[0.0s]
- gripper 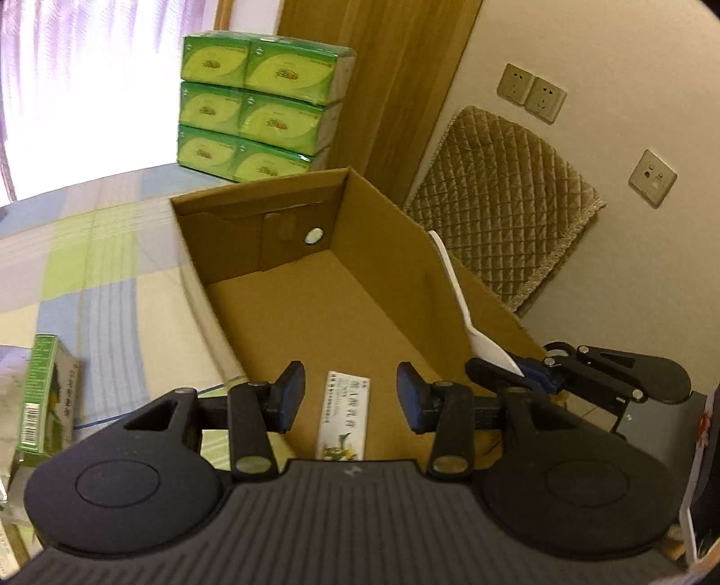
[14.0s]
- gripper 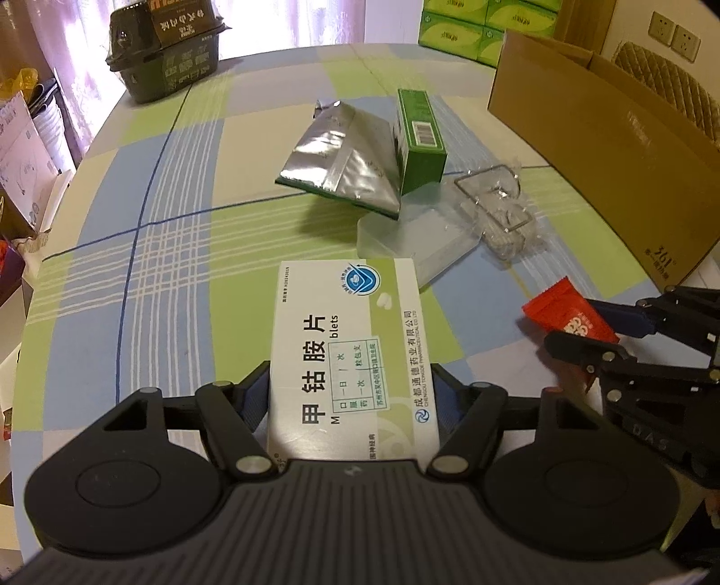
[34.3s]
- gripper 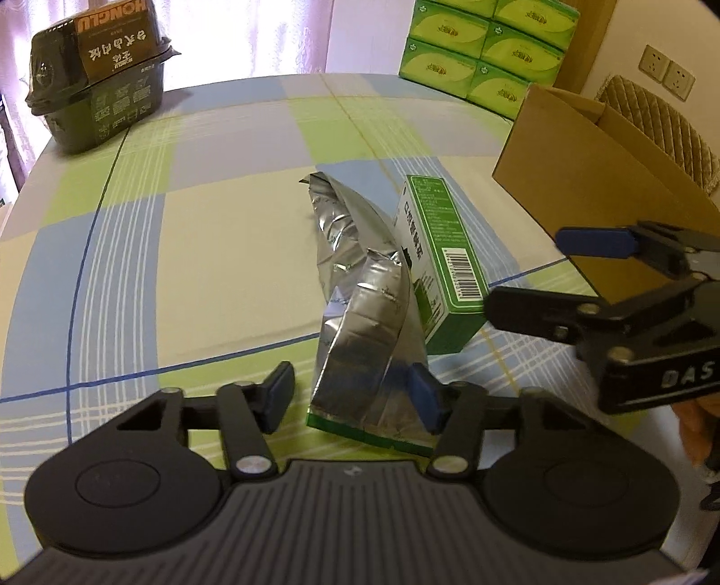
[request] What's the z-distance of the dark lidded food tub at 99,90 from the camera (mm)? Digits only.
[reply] 236
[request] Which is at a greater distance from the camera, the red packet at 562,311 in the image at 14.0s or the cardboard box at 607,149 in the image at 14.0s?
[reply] cardboard box
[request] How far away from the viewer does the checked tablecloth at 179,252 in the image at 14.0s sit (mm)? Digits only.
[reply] 234
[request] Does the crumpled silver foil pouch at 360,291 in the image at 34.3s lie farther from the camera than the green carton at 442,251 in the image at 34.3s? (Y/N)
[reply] N.
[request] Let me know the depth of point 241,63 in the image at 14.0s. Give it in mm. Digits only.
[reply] 471
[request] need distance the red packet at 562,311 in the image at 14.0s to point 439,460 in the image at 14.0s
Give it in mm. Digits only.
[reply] 159
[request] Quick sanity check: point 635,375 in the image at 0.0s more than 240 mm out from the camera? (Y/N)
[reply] N.
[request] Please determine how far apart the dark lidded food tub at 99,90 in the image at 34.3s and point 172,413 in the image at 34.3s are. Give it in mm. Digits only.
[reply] 373
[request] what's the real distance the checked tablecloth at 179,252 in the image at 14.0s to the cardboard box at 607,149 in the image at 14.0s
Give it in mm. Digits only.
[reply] 400
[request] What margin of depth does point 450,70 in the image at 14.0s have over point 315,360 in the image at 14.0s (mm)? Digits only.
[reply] 338
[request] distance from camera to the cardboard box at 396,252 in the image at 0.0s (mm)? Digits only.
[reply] 361
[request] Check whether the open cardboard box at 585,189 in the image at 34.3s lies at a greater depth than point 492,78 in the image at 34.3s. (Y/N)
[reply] N.
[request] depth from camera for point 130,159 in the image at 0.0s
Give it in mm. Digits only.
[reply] 1118
